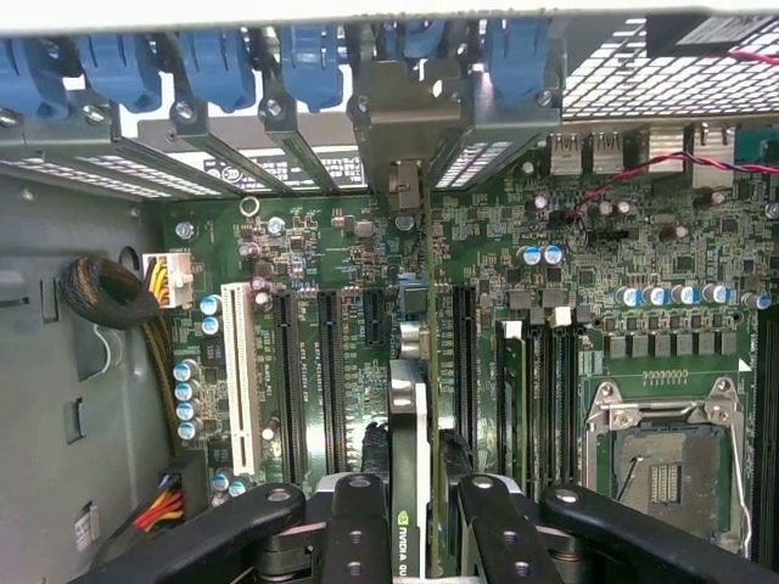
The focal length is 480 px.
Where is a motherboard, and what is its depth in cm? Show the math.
Position in the image: (582, 341)
Opposite edges: (194, 288), (757, 362)
Apparent size = √((757 − 194)² + (362 − 288)²) = 568 px
Actual size ≈ 26.6 cm
Depth = focal length × actual size / apparent size = 480 × 26.6 / 568 = 22.5 cm
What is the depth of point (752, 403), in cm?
22.7
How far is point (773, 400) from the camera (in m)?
0.225
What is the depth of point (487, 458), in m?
0.226
